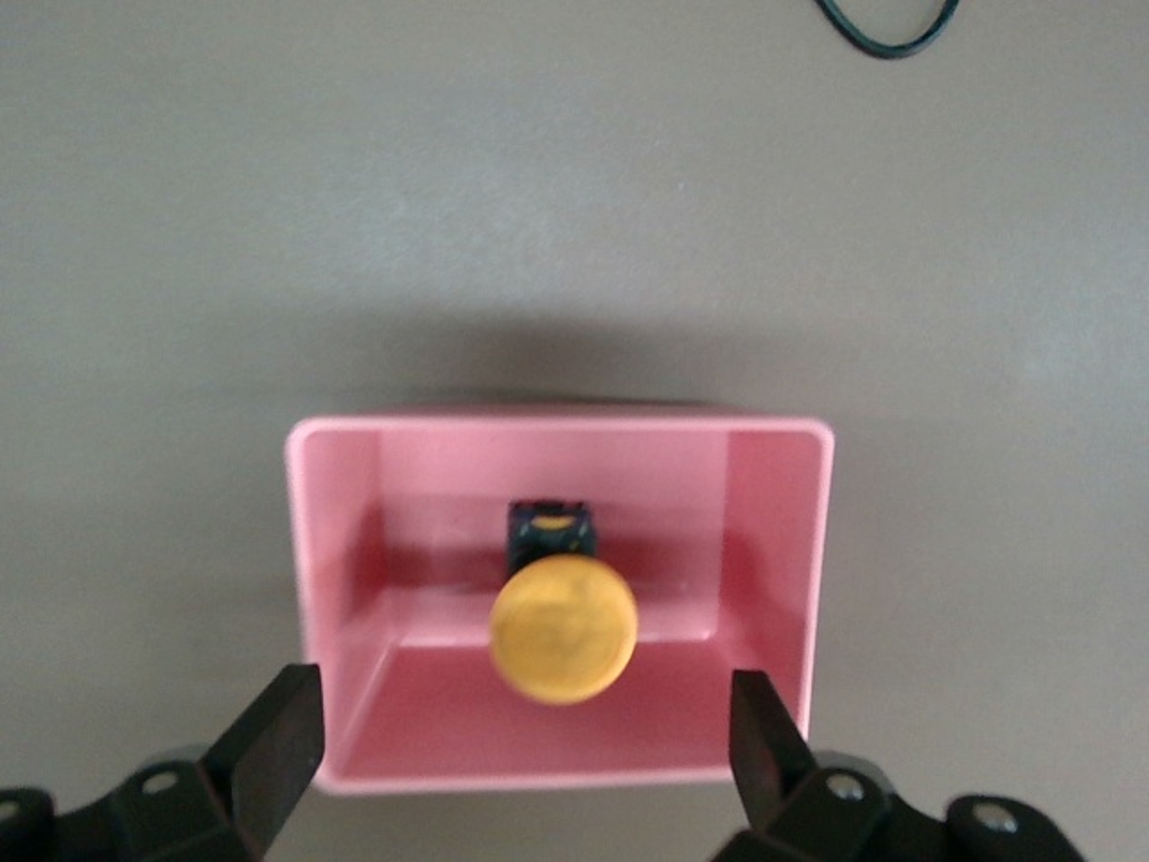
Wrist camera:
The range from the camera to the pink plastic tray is 262 millimeters.
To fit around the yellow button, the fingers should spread 38 millimeters.
